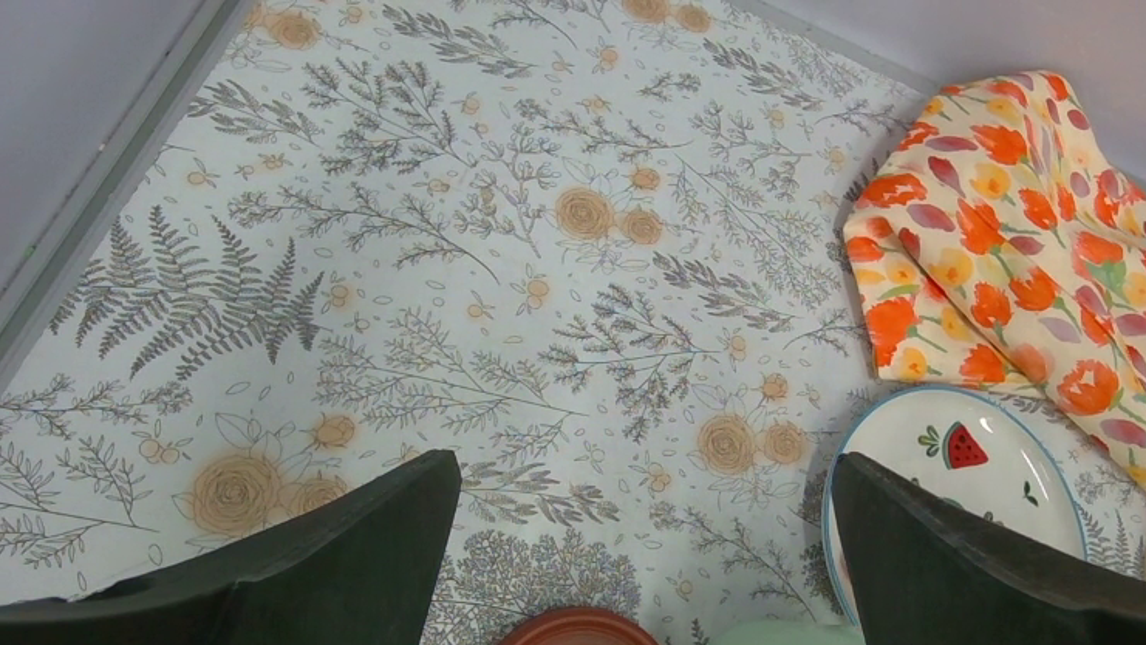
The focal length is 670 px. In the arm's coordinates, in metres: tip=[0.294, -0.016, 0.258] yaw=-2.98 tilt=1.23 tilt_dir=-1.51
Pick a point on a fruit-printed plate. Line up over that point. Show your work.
Fruit-printed plate: pixel (937, 432)
Going straight down, the gripper lands at: (528, 552)
Error right in the image ~ 0.280 m
Error up in the image ~ 0.090 m
Image right, in the arm's axes = (cos(yaw), sin(yaw)) = (cos(-2.98), sin(-2.98)) = (-0.987, -0.161)
Image up, in the arm's axes = (-sin(yaw), cos(yaw)) = (0.161, -0.987)
Move = error right * image right + error up * image up = 0.280 * (-0.987, -0.161) + 0.090 * (0.161, -0.987) = (-0.262, -0.134) m
Goal = tip + move = (0.294, -0.016) + (-0.262, -0.134) = (0.032, -0.150) m
Distance to move = sqrt((-0.262)**2 + (-0.134)**2) = 0.294 m
Lined up already (within 0.02 m)? 0.294 >= 0.02, so no
